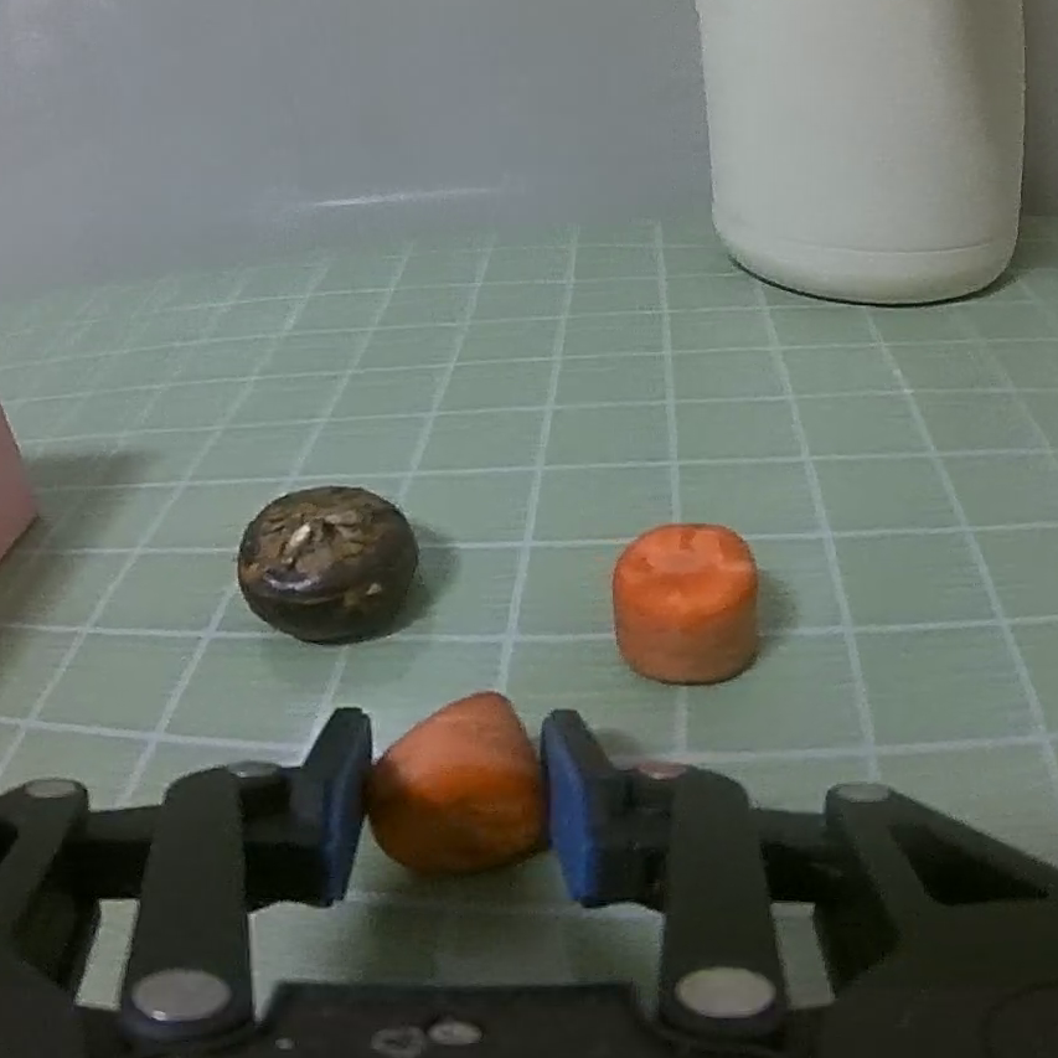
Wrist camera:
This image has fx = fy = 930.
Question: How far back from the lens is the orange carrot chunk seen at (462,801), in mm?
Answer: around 127 mm

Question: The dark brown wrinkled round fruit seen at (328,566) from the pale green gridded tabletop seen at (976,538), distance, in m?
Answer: around 0.156 m

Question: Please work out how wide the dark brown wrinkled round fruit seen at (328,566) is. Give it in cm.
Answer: around 4.2 cm

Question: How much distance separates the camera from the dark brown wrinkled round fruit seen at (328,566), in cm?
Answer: around 20.2 cm

